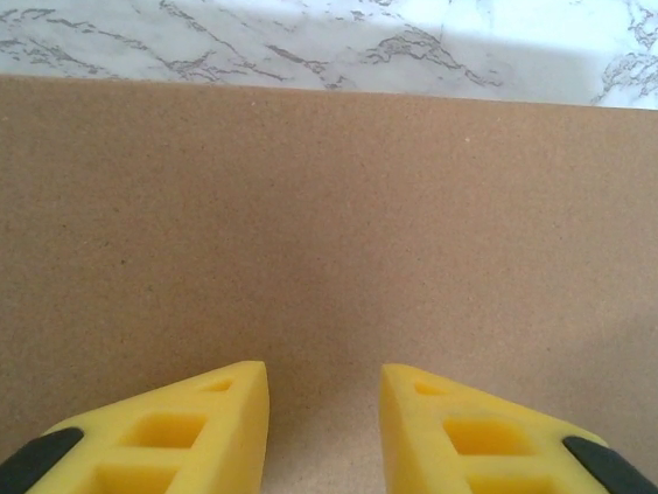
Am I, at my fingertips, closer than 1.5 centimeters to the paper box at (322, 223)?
no

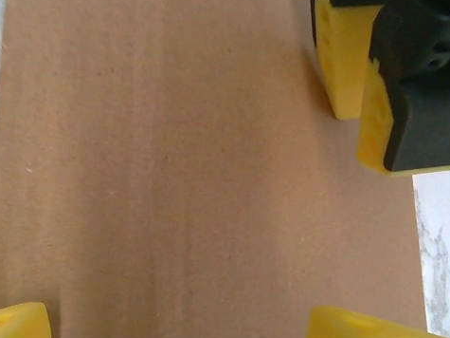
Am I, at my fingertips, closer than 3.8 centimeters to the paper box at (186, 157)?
no

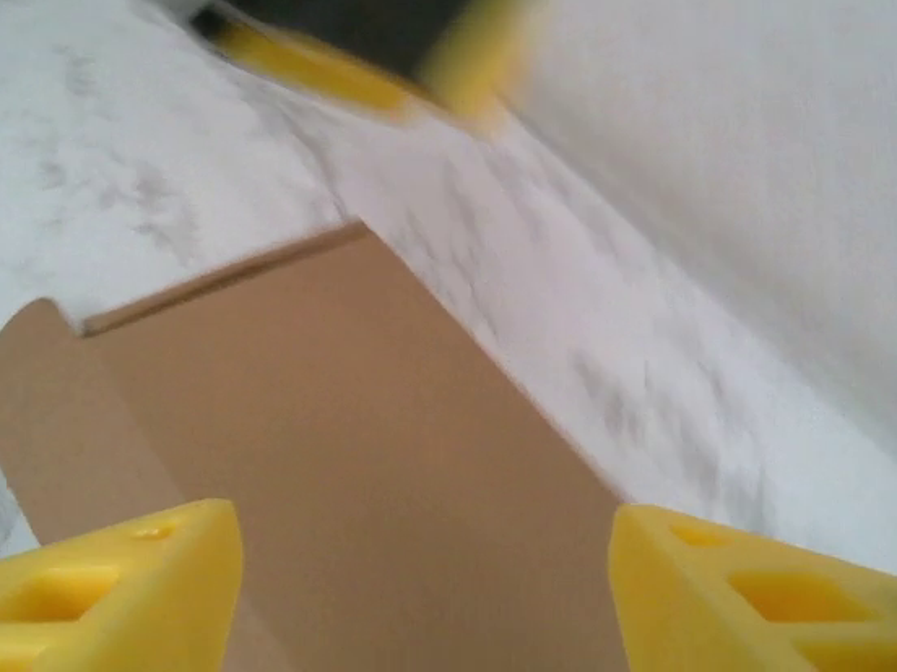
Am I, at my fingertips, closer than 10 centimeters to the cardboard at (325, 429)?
no

